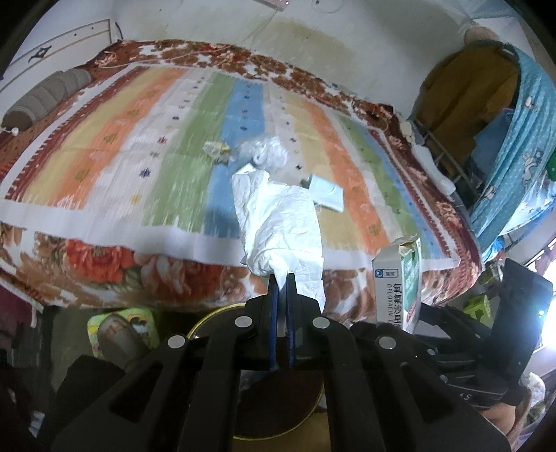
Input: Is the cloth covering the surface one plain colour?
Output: No, it has coloured stripes and a patterned border.
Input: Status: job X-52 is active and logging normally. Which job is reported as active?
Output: The active job is X-52.
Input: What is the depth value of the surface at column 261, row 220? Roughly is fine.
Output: 0.15 m
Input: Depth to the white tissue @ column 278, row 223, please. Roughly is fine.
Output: 0.14 m
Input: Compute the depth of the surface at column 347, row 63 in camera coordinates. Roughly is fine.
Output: 0.96 m
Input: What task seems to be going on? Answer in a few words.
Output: Picking up a crumpled white item
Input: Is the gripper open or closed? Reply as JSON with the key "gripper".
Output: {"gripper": "closed"}
